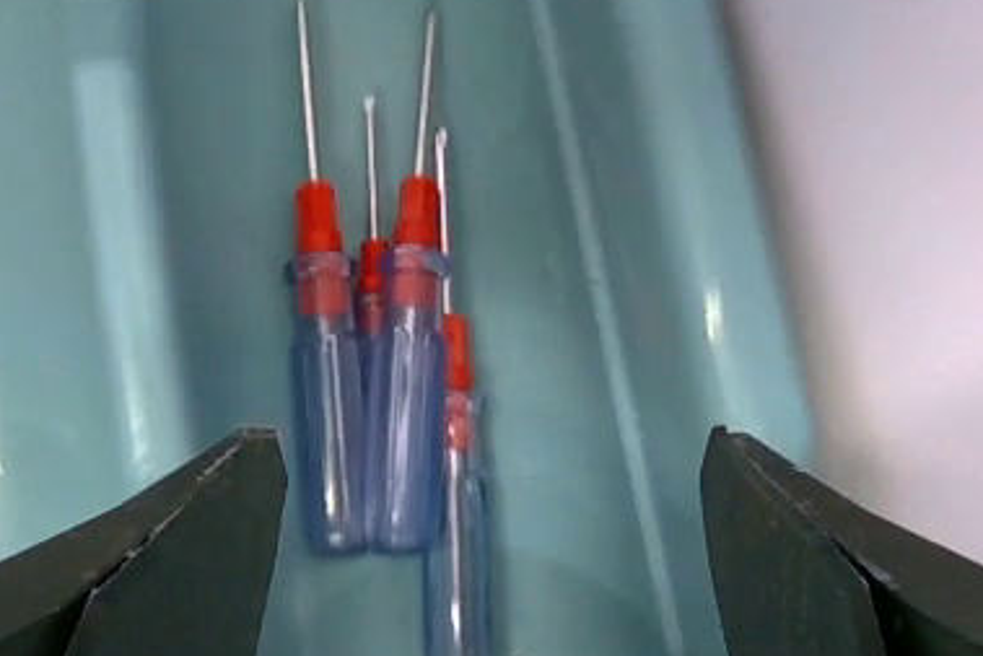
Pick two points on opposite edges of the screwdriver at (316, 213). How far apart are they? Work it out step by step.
True size ≈ 15.8 cm
Edges: (307, 3), (333, 552)
Size in the image = √((333 − 307)² + (552 − 3)²) = 550 px
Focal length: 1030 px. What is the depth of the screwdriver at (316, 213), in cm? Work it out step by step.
Depth = focal length × true size ÷ size in the image = 1030 × 15.8 ÷ 550 = 29.6 cm
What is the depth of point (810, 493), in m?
0.113
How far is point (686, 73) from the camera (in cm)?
24.1
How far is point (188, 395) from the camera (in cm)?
22.6
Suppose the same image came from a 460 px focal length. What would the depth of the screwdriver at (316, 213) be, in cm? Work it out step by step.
Depth = focal length × true size ÷ size in the image = 460 × 15.8 ÷ 550 = 13.2 cm
